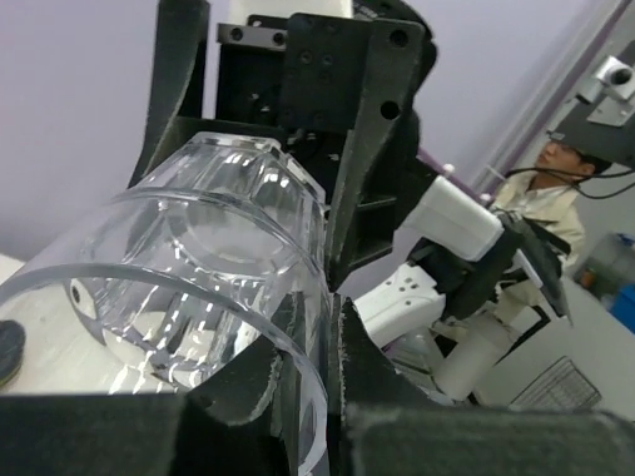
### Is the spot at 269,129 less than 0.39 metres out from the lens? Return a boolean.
True

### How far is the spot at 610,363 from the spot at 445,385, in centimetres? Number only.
181.1

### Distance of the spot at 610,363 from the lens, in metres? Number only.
2.305

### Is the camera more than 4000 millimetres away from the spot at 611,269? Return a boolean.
False

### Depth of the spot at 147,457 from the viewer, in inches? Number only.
1.3

